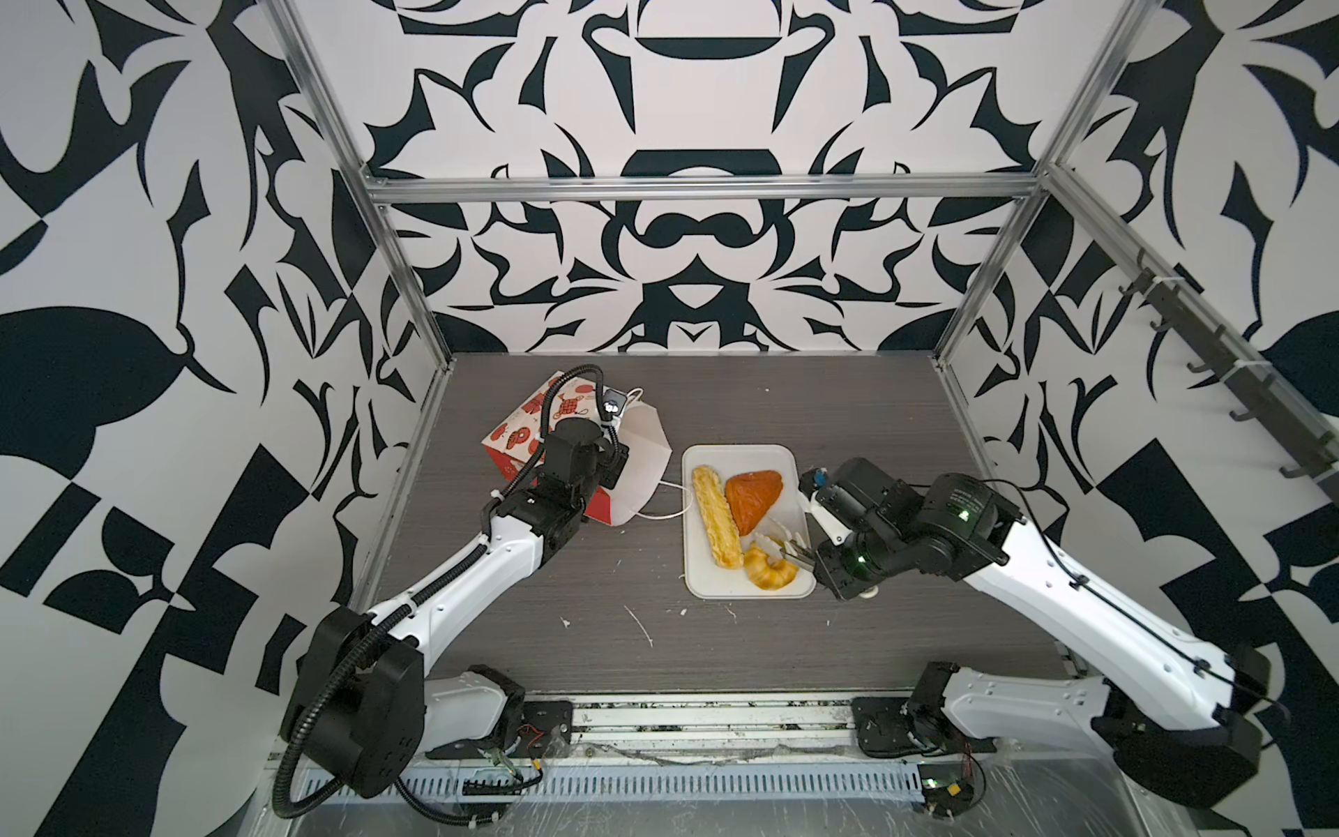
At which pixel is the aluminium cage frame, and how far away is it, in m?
(383, 191), 0.947 m
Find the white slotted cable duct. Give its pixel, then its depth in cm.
(418, 785), 71.1 cm
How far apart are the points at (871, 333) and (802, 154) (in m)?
0.472
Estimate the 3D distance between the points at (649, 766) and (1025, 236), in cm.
111.7
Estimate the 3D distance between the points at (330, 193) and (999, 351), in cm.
128.3
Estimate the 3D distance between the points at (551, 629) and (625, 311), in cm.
66.4
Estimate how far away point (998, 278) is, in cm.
108.1
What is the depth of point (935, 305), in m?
1.180
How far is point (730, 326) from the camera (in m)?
1.222
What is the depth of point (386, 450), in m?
1.057
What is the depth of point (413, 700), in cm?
43.5
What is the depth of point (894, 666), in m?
0.820
